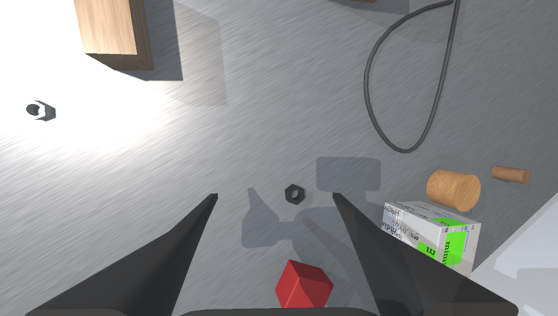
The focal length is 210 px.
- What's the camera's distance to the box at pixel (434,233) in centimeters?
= 21.8
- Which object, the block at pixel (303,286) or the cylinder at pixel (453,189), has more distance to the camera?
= cylinder
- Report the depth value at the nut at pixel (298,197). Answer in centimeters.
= 23.8
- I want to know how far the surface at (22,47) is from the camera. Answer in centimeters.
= 15.7
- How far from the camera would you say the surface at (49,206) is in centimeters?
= 17.6
